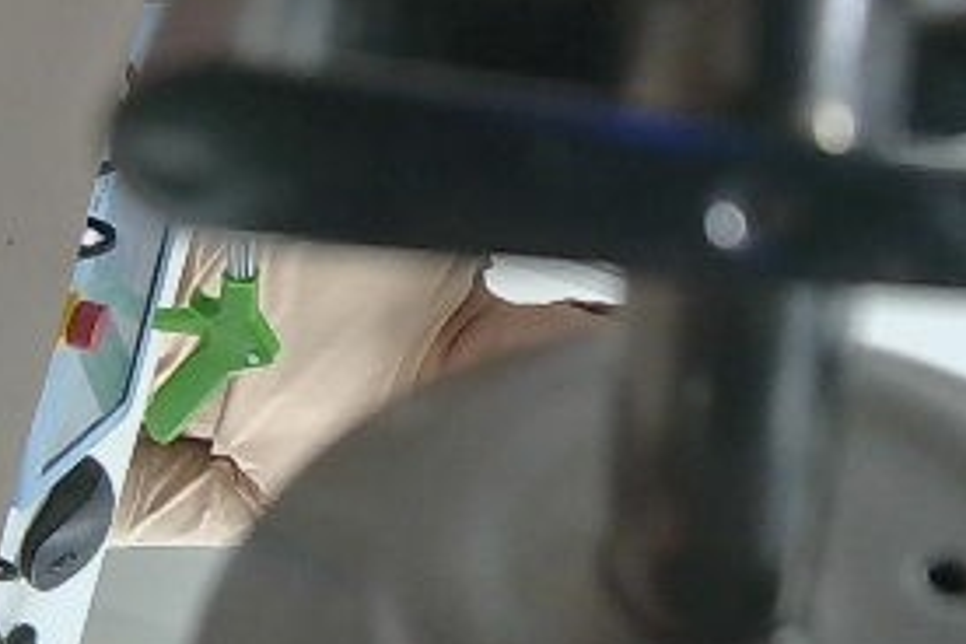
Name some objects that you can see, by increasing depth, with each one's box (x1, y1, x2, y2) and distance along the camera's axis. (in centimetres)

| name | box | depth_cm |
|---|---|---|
| green plastic tool | [144, 238, 280, 444] | 110.2 |
| black computer mouse | [18, 458, 116, 592] | 111.7 |

